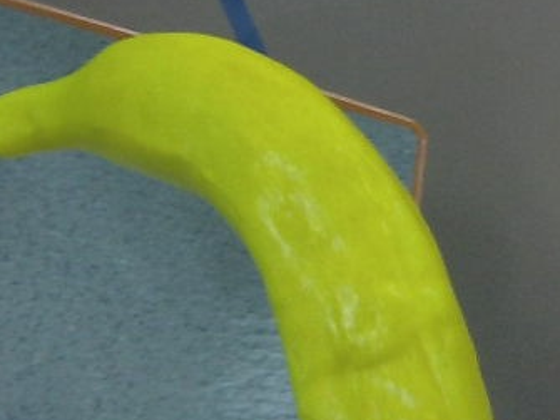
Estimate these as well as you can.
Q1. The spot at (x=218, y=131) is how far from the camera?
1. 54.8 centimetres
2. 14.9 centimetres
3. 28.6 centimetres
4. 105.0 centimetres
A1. 2. 14.9 centimetres

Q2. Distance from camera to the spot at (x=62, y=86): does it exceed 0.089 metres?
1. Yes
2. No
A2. 1. Yes

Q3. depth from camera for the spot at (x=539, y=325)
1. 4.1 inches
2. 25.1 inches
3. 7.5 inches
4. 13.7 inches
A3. 4. 13.7 inches

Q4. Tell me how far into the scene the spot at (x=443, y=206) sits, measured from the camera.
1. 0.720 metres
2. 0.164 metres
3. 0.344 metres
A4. 3. 0.344 metres

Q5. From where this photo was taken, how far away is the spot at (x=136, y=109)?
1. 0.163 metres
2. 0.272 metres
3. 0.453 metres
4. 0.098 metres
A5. 1. 0.163 metres

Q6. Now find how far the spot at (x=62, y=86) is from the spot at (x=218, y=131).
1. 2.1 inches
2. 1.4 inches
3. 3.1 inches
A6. 1. 2.1 inches

